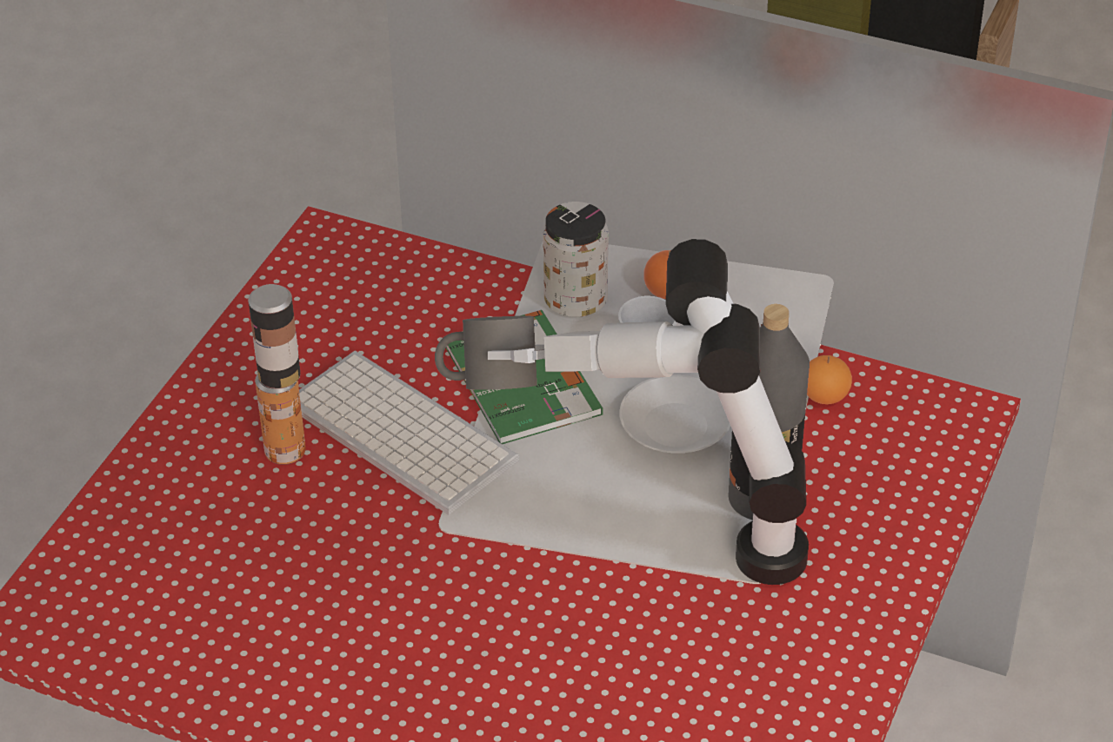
measured depth of the can located at (281, 423): 9.7 feet
proximity winner the surface at (710, 370) vs the plate located at (674, 414): the surface at (710, 370)
the jar located at (576, 259) range from camera: 10.3 feet
the surface at (642, 43) → the jar located at (576, 259) length: 1.3 feet
the surface at (43, 288) camera distance: 15.3 feet
closer: the surface at (969, 420) or the surface at (729, 347): the surface at (729, 347)
